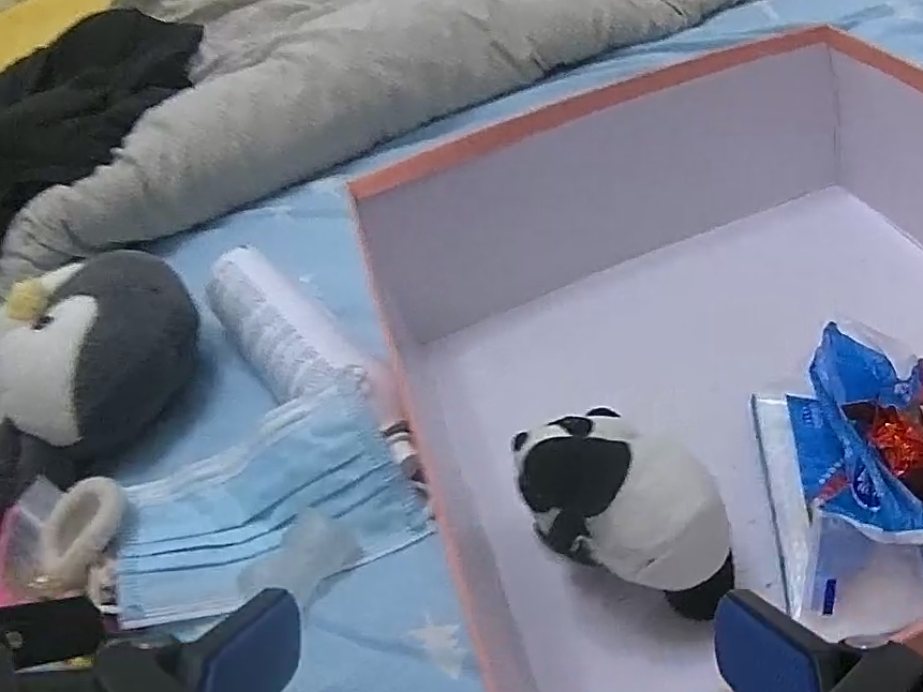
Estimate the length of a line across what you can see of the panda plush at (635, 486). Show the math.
Actual span ≈ 5.4 cm
Opposite edges: (595, 567), (661, 435)
Apparent span = √((661 - 595)² + (567 - 435)²) = 148 px
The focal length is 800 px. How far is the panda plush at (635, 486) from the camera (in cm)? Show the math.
Distance = focal length × actual span / apparent span = 800 × 5.4 / 148 = 29.2 cm
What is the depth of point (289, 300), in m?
0.457
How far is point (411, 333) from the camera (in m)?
0.468
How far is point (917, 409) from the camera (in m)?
0.326
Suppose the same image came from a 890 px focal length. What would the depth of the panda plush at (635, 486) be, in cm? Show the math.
Distance = focal length × actual span / apparent span = 890 × 5.4 / 148 = 32.5 cm
